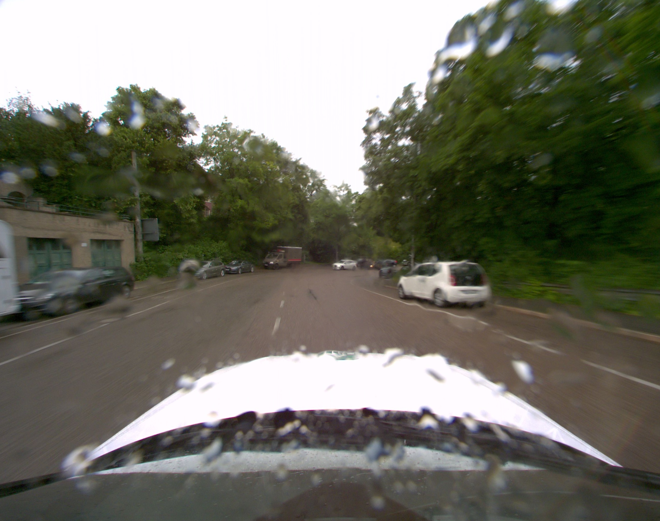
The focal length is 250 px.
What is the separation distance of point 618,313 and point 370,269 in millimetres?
33841

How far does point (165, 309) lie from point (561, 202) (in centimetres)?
1445

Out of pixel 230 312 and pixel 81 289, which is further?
pixel 81 289

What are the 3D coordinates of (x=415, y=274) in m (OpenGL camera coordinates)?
(2.98, -0.58, -9.09)

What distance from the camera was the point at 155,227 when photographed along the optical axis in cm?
1837

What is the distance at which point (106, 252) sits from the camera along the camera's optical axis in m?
16.1

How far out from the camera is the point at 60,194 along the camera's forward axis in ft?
58.0

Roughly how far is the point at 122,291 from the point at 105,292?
107cm

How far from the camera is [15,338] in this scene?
5659 mm

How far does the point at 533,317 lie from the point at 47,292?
1367 cm

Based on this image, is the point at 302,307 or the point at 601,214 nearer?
the point at 302,307

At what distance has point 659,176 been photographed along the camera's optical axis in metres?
7.23

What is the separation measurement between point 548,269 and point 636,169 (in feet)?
12.5

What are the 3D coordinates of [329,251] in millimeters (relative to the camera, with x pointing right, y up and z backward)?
(-1100, 1523, -49345)

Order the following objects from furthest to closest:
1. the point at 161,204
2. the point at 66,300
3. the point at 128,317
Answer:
the point at 161,204 → the point at 66,300 → the point at 128,317

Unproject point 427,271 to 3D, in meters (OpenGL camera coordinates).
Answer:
(3.19, -0.43, -8.48)

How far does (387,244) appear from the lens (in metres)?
55.1

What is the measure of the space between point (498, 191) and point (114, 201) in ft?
78.3

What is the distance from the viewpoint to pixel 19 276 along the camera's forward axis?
621cm

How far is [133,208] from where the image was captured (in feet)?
61.7

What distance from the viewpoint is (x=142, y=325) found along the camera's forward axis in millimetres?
6320

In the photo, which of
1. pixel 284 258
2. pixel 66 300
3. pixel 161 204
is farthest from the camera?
pixel 284 258

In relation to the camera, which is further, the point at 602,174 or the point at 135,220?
the point at 135,220
